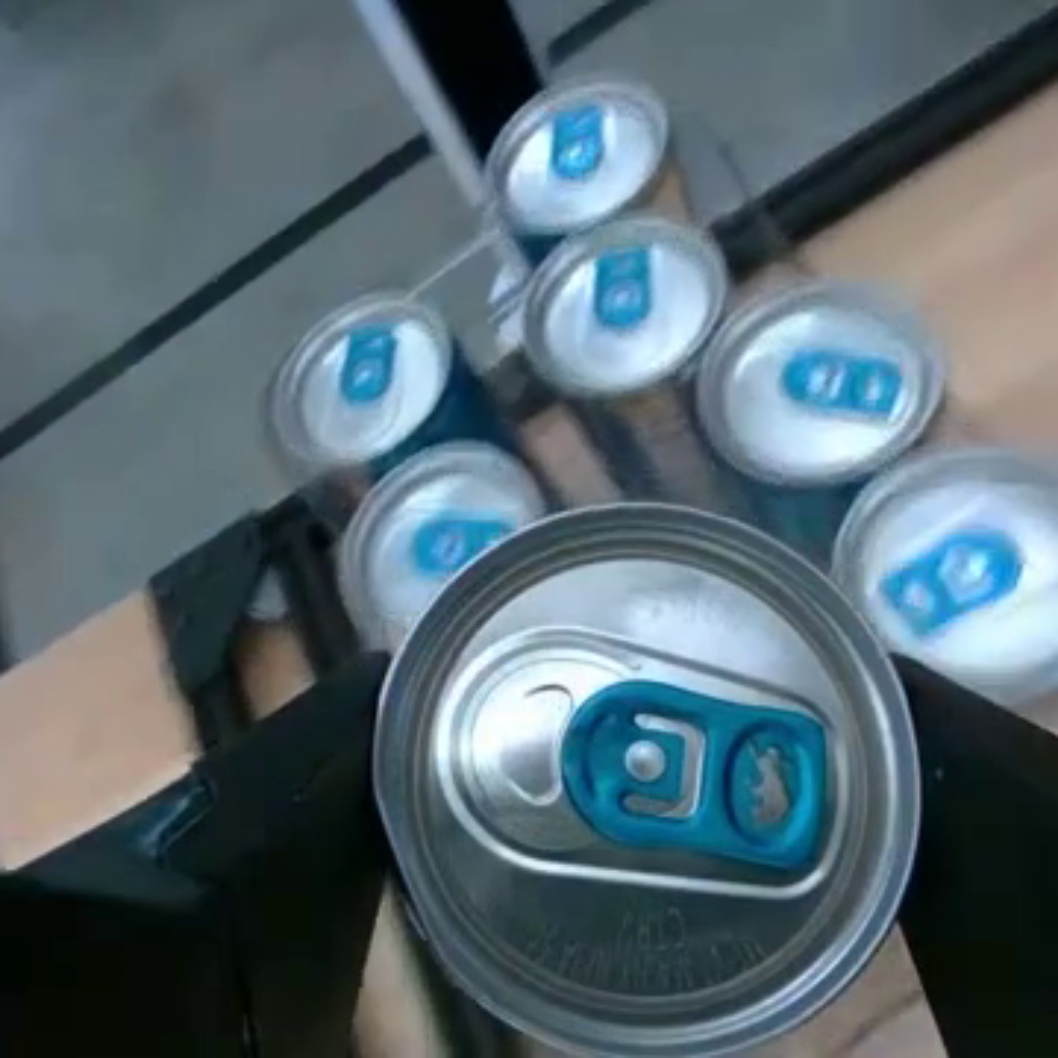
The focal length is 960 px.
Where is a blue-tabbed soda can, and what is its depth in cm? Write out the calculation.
Position in the image: (824, 365)
Edge pixels: (743, 485), (886, 294)
Size in pixels = sqrt((886 - 743)**2 + (485 - 294)**2) = 239 px
Actual size ~ 5.5 cm
Distance from the camera = focal length * actual size / size in pixels = 960 * 5.5 / 239 = 22.1 cm
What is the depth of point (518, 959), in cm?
8.4
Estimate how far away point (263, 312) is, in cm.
182.1
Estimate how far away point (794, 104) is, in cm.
152.3
